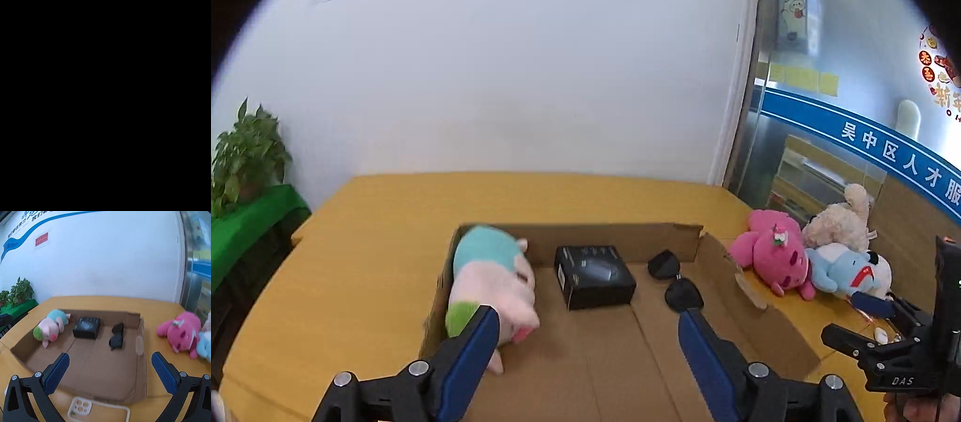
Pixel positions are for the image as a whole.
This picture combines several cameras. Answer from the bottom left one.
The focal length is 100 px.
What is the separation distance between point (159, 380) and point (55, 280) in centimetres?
115.5

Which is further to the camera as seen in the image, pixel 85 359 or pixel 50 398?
pixel 85 359

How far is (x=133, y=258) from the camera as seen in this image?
2.259ft

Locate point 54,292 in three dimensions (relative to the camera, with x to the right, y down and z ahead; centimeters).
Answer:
(-57.6, -28.3, 100.1)

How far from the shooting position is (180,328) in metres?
0.283

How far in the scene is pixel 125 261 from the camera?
715mm

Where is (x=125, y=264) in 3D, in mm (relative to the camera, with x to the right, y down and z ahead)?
(157, -431, 733)

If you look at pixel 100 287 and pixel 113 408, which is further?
pixel 100 287

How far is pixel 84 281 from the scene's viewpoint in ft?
2.883

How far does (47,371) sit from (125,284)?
84.8 centimetres

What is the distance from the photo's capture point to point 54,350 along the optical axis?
0.341 metres

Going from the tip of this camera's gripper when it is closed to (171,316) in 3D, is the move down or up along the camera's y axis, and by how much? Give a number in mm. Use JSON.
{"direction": "up", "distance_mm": 53}

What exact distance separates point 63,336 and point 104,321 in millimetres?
203

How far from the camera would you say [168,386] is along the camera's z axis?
0.055 metres

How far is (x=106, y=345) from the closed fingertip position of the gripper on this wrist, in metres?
0.247

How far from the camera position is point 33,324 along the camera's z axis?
1.737 feet

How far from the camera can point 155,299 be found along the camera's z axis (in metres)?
0.814

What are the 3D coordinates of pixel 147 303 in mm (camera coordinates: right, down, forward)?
(330, -106, 736)

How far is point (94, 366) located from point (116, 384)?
0.092m

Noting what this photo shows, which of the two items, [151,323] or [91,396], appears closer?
[91,396]

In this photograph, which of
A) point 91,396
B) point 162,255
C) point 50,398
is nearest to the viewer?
point 91,396

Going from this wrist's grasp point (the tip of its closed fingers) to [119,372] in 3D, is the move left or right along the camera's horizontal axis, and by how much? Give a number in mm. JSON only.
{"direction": "right", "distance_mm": 35}

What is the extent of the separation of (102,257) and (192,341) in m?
0.840

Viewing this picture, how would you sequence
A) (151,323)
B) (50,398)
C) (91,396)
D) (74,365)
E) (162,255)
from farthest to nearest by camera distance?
(162,255) → (151,323) → (74,365) → (50,398) → (91,396)

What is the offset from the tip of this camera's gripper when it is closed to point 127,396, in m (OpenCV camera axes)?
(0.048, 0.160, 0.067)

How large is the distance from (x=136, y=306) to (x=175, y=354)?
1.466 feet

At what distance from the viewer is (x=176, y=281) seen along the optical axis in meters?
0.677
